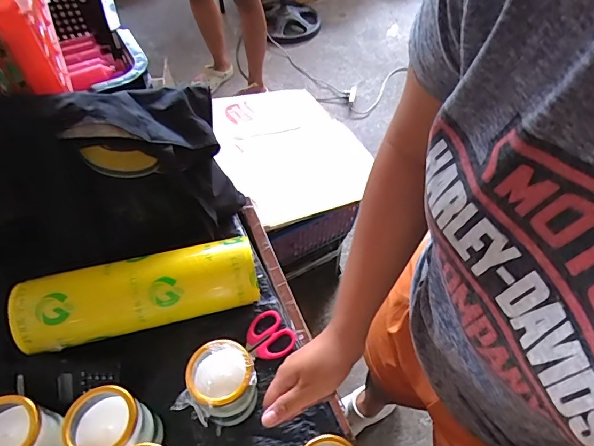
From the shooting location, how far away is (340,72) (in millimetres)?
2213

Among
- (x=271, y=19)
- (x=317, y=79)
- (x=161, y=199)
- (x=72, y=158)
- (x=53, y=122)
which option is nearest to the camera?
(x=53, y=122)

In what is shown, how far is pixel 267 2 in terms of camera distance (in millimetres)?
2505

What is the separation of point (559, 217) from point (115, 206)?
52.6 centimetres

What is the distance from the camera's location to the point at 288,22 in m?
2.403

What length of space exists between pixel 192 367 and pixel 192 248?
16.9 centimetres

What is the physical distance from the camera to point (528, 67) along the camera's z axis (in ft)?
0.674

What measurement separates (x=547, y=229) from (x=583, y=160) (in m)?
0.041

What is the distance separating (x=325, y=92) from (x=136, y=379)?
181.1 cm

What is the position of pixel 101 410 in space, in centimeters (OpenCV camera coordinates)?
(-18.9, 18.3, 43.1)

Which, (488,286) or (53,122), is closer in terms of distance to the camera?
(488,286)

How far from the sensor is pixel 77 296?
0.507 m

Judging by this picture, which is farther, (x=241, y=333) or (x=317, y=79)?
(x=317, y=79)

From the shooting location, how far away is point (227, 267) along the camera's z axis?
53.9cm

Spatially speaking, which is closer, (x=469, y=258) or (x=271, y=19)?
(x=469, y=258)

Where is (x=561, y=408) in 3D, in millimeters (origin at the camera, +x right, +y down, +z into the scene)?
(142, 99, 215)

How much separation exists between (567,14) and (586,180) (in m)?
0.077

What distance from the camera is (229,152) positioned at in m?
1.139

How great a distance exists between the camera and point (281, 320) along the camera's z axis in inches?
22.76

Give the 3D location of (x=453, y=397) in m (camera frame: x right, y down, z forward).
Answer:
(0.161, 0.179, 0.423)

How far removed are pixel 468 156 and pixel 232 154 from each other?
3.041ft

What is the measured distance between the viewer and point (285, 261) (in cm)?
113.5

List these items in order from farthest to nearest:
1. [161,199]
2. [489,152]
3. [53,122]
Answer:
[161,199]
[53,122]
[489,152]
